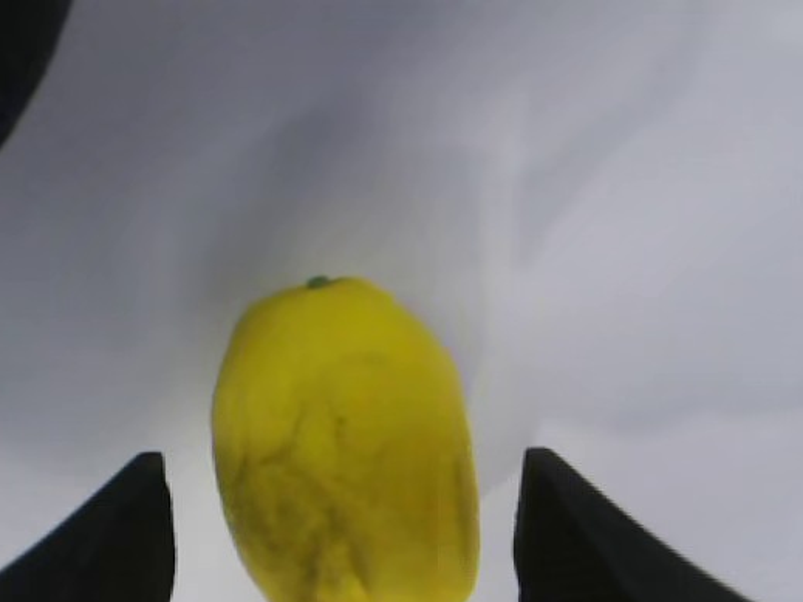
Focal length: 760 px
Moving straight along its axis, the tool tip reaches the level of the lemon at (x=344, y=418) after 0.9 centimetres.
